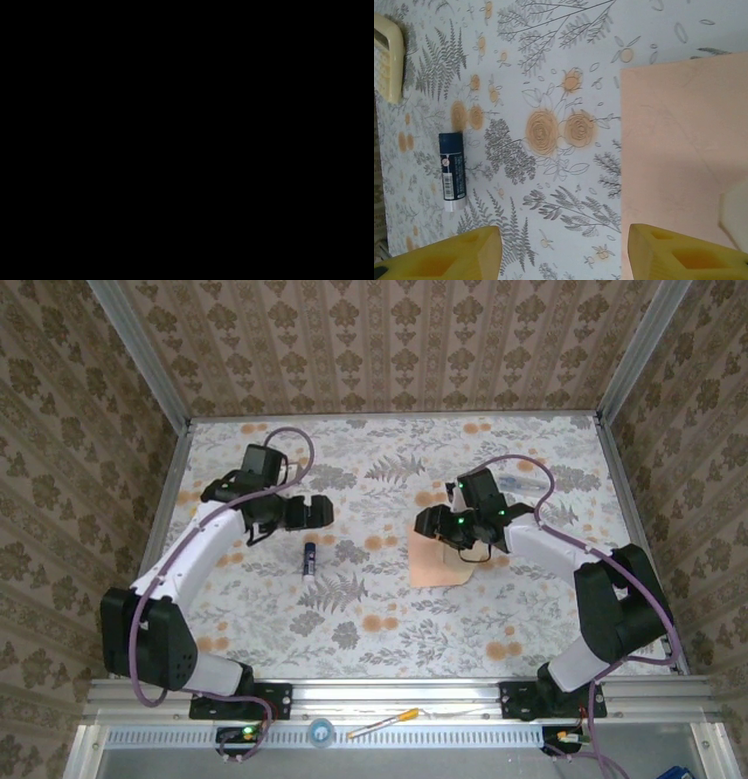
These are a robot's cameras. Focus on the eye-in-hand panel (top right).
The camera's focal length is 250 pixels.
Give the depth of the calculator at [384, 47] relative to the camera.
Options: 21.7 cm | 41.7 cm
41.7 cm
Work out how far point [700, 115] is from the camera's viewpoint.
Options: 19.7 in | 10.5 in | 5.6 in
5.6 in
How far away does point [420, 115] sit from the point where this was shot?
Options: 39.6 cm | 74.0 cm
39.6 cm
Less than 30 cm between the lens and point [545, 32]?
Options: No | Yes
Yes
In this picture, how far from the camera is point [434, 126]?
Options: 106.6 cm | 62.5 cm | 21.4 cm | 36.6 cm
36.6 cm
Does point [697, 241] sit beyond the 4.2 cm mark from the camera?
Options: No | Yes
Yes
